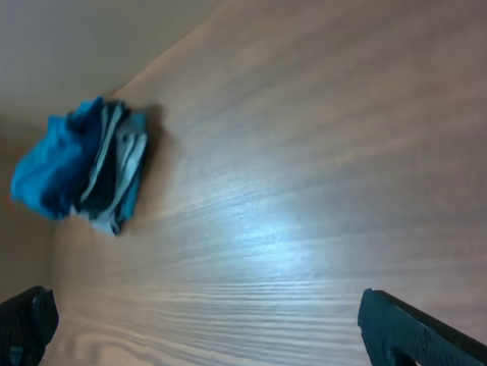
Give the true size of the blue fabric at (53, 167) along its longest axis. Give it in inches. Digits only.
9.1
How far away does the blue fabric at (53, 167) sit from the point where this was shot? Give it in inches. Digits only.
24.0
